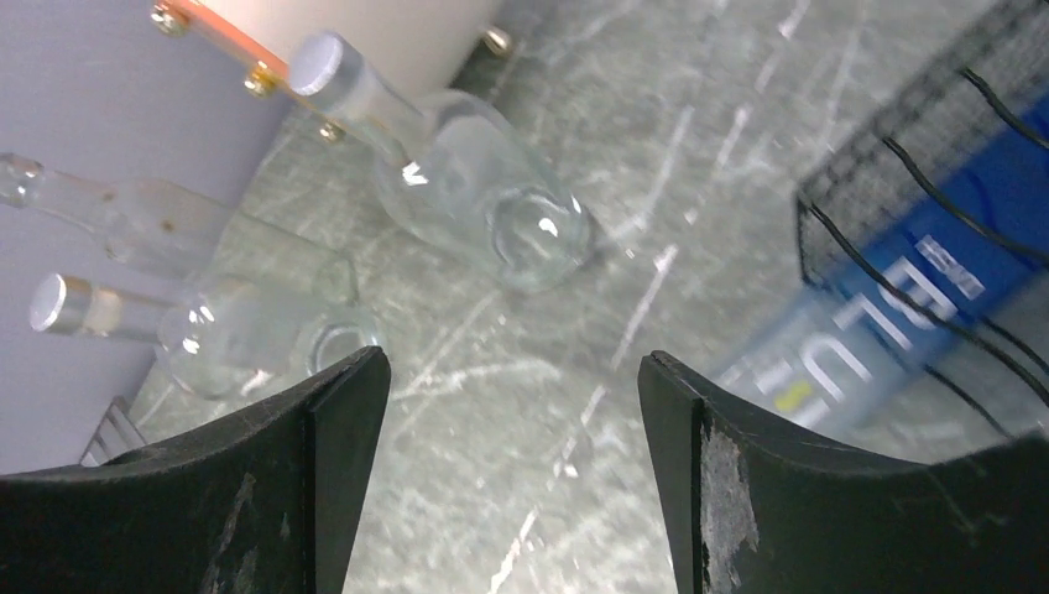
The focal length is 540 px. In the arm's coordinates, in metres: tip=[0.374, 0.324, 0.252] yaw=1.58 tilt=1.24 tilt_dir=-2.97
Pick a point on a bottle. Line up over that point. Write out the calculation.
Bottle: at (471, 191)
Going straight down, the gripper lands at: (684, 428)
Gap right in the image ~ -0.083 m
Gap up in the image ~ 0.126 m
Image right, in the arm's axes = (cos(yaw), sin(yaw)) = (cos(1.58), sin(1.58)) = (-0.009, 1.000)
Image up, in the arm's axes = (-sin(yaw), cos(yaw)) = (-1.000, -0.009)
Move = gap right * image right + gap up * image up = -0.083 * (-0.009, 1.000) + 0.126 * (-1.000, -0.009) = (-0.125, -0.084) m
New position = tip + move = (0.374, 0.324) + (-0.125, -0.084) = (0.249, 0.240) m
Distance to move = sqrt((-0.125)**2 + (-0.084)**2) = 0.151 m
Lined up to begin with (within 0.02 m)? 0.151 >= 0.02, so no
